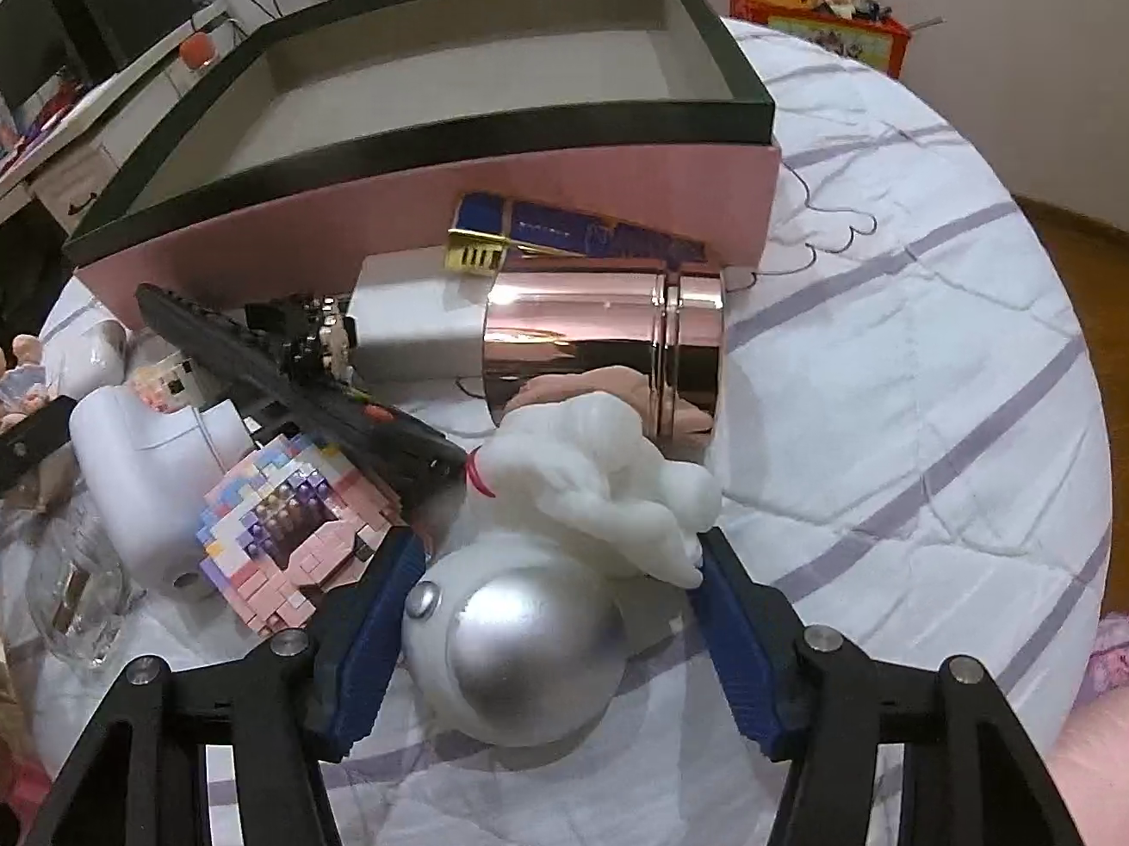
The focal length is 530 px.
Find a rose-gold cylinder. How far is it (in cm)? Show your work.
Pixel: (559, 315)
Endpoints: (484, 339), (720, 357)
Size in pixels = sqrt((720 - 484)**2 + (357 - 339)**2) = 237 px
True size ~ 5.1 cm
Depth = focal length * true size / size in pixels = 530 * 5.1 / 237 = 11.4 cm
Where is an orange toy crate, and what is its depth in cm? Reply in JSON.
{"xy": [874, 43], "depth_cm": 66.5}
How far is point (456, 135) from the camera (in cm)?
13.0
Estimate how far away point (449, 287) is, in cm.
15.1
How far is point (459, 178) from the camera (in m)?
0.140
